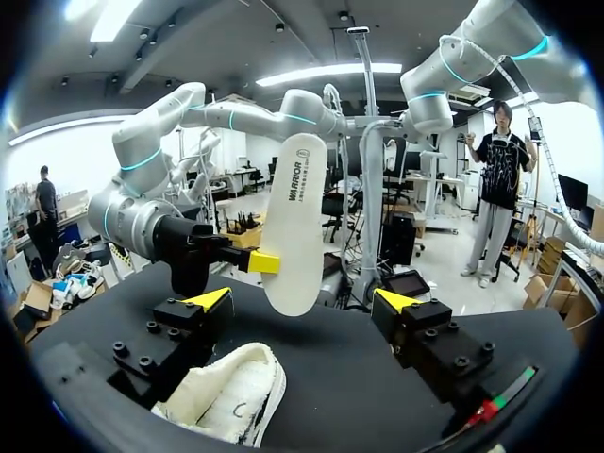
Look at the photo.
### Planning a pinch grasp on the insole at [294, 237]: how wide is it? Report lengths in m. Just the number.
0.073

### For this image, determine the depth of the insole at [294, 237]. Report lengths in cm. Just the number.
25.4

